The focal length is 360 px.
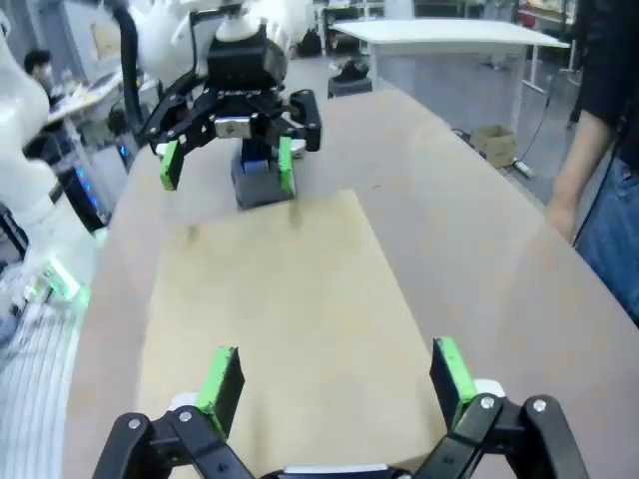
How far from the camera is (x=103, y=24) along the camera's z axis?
2.12 metres

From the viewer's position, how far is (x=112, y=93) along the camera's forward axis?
5.593 ft

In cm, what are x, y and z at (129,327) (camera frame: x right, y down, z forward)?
(-21.1, 8.9, 35.5)

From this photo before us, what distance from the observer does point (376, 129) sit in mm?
614

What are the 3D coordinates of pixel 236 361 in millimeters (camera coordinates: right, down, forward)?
(-34, 46, 137)

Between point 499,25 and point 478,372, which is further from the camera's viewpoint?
point 499,25

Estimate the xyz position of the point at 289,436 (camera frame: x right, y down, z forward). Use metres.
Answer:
(-0.017, 0.103, 0.177)

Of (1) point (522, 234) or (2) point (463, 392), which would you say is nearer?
(2) point (463, 392)

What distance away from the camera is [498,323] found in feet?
1.00

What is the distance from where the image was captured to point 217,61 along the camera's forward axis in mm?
280

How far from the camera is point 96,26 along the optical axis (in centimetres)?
210.0

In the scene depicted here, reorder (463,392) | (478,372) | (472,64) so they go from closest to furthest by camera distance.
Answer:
(463,392), (478,372), (472,64)

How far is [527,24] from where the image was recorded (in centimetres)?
279.5

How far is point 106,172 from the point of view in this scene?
1.90m

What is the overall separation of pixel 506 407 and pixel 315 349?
0.14 m

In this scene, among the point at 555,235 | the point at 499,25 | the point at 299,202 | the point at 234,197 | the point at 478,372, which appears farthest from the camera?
the point at 499,25

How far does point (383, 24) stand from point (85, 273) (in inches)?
63.81

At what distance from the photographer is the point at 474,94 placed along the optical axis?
2.86 m

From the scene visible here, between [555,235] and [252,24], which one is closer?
[252,24]

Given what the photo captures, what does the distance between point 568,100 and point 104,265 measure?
3715mm

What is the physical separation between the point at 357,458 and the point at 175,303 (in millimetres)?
174

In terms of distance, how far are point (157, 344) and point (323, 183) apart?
0.34 meters

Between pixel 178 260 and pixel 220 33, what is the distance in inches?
8.20
